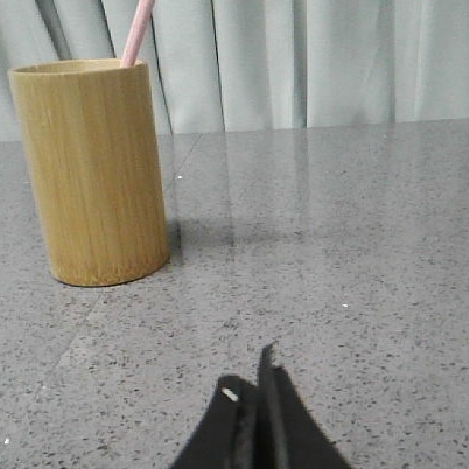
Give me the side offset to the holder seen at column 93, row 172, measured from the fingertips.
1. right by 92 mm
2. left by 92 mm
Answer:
2.
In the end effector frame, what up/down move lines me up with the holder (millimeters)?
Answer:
Up by 1 mm
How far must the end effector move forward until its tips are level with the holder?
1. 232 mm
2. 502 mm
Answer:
1.
